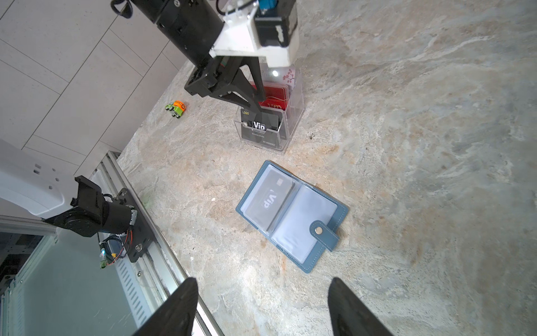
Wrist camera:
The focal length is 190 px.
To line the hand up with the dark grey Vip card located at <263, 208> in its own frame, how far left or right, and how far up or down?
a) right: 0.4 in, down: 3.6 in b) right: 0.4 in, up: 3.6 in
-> a) right: 0.4 in, down: 3.6 in
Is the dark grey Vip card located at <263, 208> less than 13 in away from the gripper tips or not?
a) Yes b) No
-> a) Yes
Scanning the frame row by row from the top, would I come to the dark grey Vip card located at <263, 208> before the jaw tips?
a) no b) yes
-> b) yes
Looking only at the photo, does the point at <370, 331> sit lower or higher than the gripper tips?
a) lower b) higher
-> a) lower
